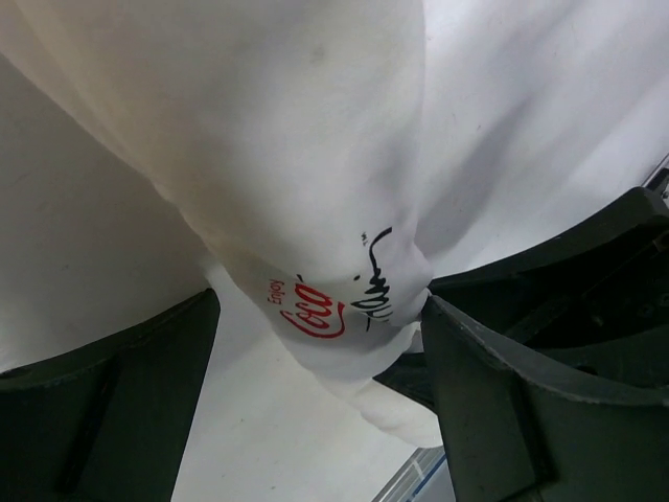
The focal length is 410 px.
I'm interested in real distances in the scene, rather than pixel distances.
Prompt: Calculate the distance from pixel (347,335) to pixel (87,184). Reply in plain English.
Response: Just about 8.5 cm.

Prompt: Which one is more in the foreground, pixel (166,406) or pixel (335,341)? Reply in plain English.
Response: Pixel (166,406), by the look of it.

Prompt: Between pixel (469,19) and pixel (166,406), how far is it? Reply in plain English.
Response: About 18.8 cm, straight-line.

Prompt: Where along the depth axis is pixel (92,265), counting from the camera? Reply in plain English.
Response: 11.8 cm.

Prompt: How big is the depth gap between pixel (469,19) and pixel (347,335)? Reply in plain English.
Response: Something like 4.9 cm.

